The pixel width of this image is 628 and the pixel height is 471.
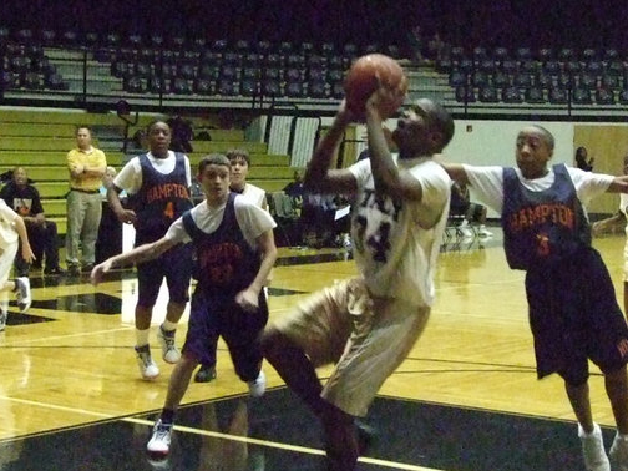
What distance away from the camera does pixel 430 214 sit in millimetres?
5012

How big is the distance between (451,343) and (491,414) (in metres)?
2.98

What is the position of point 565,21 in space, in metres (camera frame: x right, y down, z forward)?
(5.26, -4.49, 28.43)

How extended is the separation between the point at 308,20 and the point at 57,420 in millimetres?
20427

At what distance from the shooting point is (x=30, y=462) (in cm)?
627

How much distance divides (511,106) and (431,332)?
1600 centimetres

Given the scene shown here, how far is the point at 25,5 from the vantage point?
24.0 m

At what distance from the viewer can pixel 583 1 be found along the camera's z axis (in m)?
28.4

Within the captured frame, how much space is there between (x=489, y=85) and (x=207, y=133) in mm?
7093

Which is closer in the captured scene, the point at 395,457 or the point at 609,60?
the point at 395,457

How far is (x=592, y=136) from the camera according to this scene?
27.7m

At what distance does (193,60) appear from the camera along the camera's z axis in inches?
958

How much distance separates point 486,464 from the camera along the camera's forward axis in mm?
6468

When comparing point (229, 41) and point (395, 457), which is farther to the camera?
point (229, 41)

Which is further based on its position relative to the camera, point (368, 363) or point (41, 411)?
point (41, 411)

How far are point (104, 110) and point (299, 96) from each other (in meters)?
3.93

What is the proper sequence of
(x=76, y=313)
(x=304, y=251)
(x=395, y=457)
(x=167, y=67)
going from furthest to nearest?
1. (x=167, y=67)
2. (x=304, y=251)
3. (x=76, y=313)
4. (x=395, y=457)

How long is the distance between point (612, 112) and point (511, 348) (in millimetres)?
17193

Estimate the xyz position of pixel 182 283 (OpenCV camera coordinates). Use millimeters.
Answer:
(-851, 310, 8697)

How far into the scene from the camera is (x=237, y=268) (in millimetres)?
6997

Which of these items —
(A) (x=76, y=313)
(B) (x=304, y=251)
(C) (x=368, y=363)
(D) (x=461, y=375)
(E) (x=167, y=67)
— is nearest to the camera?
(C) (x=368, y=363)

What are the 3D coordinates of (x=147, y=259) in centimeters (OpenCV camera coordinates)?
(-91, 13, 736)

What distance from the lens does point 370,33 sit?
27.4m
